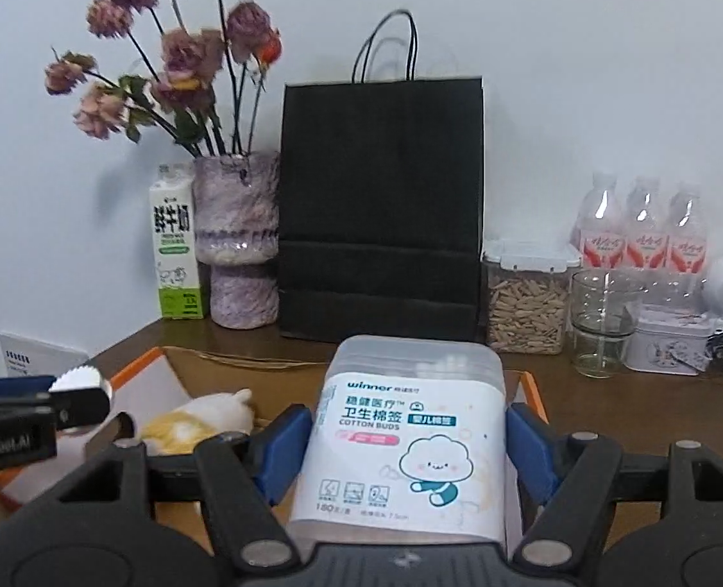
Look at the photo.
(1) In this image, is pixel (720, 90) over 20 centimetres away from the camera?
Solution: Yes
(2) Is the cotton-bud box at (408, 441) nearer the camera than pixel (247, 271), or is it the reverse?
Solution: Comparing the cotton-bud box at (408, 441) and pixel (247, 271), the smaller distance from the camera belongs to the cotton-bud box at (408, 441).
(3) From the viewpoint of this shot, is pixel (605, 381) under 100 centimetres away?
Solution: Yes
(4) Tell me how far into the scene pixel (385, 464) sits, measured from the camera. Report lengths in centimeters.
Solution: The depth of pixel (385, 464) is 11.1 centimetres.
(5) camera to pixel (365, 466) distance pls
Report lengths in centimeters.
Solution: The estimated depth of pixel (365, 466) from the camera is 11.1 centimetres.
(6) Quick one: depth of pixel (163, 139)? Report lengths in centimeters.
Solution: From the lens, pixel (163, 139) is about 74.4 centimetres away.
